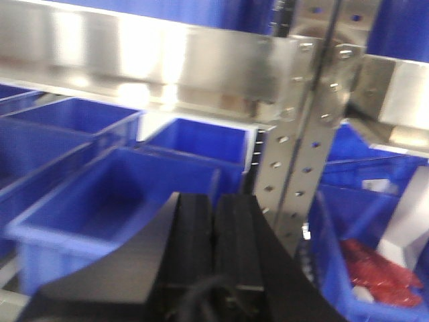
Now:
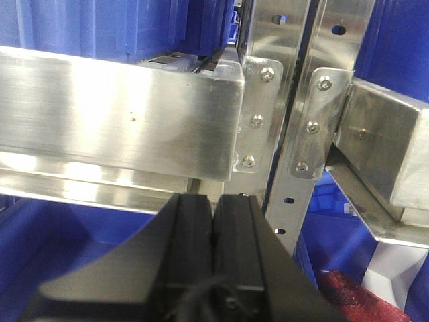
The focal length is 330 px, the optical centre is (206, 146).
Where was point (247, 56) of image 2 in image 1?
[289, 35]
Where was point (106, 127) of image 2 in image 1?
[211, 66]
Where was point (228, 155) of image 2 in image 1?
[281, 86]
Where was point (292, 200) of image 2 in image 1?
[317, 145]
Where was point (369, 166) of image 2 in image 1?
[370, 106]
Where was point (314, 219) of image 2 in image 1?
[335, 192]
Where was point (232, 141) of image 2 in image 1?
[284, 78]
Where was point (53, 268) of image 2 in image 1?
[116, 217]
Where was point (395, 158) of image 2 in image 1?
[385, 94]
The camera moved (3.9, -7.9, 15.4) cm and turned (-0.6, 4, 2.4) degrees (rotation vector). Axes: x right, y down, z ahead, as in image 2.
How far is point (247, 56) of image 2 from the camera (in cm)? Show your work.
Same point in image 1: (289, 35)
Lens distortion: small
With the camera's turn undone = (289, 35) rotated by (0.6, -4, -2.4) degrees = (260, 30)
Disparity in y = 30 − 56 = -26 px
Pixels from centre = 30 − 146 = -116 px
Depth = (focal length × move down − pixels from centre × move ahead) ÷ disparity = (330 × (-7.9) − (-116) × 15.4) ÷ (-26) = (-2607 − (-1786.4)) ÷ (-26) = -820.6 ÷ (-26) = 31.6 cm
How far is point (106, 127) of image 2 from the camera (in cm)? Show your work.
Same point in image 1: (211, 66)
Lens distortion: small
With the camera's turn undone = (211, 66) rotated by (0.6, -4, -2.4) degrees = (184, 63)
Disparity in x = 184 − 106 = 78 px
Pixels from centre = 184 − 206 = -22 px
Depth = (focal length × move right − pixels from centre × move ahead) ÷ disparity = (330 × 3.9 − (-22) × 15.4) ÷ 78 = (1287 − (-338.8)) ÷ 78 = 1625.8 ÷ 78 = 20.8 cm
